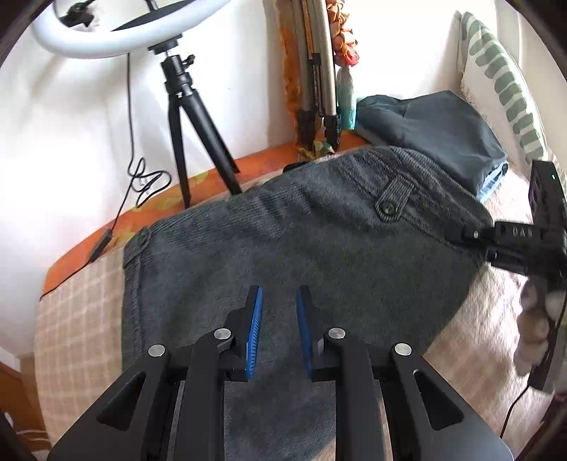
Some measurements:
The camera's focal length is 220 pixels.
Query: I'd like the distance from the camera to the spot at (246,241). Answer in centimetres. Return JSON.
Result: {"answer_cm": 20.2}
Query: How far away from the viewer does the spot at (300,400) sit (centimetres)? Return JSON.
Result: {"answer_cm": 10.9}
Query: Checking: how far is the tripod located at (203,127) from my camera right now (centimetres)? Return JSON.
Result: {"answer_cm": 20.2}
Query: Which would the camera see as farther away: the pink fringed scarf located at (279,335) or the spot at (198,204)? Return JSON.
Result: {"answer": null}
